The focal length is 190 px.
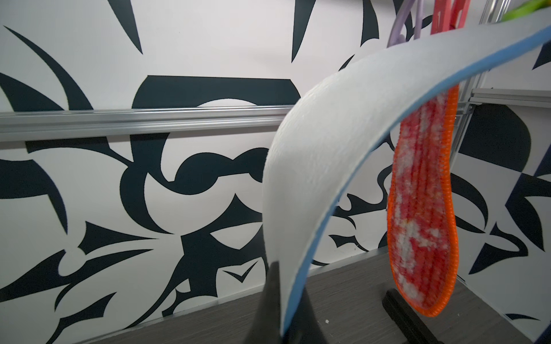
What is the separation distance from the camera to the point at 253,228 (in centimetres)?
44.9

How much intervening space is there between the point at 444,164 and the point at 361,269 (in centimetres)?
50.5

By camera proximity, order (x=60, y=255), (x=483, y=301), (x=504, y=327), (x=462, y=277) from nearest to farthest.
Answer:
1. (x=60, y=255)
2. (x=504, y=327)
3. (x=483, y=301)
4. (x=462, y=277)

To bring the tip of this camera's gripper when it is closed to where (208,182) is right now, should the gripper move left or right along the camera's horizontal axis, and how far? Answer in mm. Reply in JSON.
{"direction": "left", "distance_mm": 142}

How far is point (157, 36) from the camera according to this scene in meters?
0.28

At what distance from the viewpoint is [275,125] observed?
382 mm

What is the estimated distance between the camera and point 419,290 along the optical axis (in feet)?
0.48

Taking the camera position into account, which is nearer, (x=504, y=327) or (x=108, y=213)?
(x=108, y=213)

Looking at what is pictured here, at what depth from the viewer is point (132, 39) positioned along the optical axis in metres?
0.27

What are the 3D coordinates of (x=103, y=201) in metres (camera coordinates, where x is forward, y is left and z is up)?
(0.327, 0.302, -0.057)

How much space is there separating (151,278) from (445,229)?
50.0cm

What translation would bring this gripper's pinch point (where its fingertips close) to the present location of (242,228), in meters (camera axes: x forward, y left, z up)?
(0.343, 0.087, -0.084)

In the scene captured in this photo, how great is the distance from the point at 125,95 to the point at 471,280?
90.2 centimetres

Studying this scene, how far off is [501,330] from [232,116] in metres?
0.69

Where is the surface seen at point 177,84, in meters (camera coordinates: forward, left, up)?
(0.302, 0.162, 0.120)

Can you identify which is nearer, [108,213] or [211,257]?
[108,213]

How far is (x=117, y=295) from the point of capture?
386 millimetres

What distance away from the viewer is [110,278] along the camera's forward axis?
372 millimetres

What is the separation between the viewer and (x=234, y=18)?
0.30 meters

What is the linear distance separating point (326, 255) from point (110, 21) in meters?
0.63

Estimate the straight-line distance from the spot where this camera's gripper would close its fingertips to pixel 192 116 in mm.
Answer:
280

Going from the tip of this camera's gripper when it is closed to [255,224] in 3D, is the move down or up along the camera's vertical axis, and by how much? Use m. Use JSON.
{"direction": "down", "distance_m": 0.079}

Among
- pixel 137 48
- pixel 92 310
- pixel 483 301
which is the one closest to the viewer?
pixel 137 48

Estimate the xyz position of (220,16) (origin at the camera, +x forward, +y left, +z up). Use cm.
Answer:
(29.1, 9.1, 21.2)

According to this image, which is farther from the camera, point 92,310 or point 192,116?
point 92,310

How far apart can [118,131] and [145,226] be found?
0.18 metres

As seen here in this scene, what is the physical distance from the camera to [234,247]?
44.7cm
